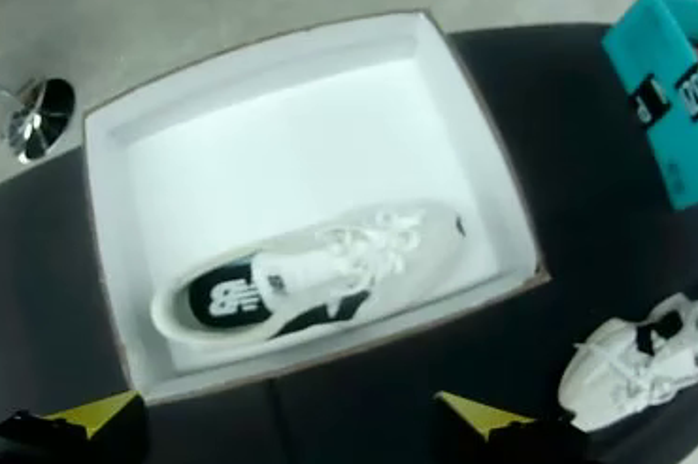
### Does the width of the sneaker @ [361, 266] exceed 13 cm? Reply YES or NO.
NO.

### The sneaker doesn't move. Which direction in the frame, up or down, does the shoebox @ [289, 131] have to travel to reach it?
Down.

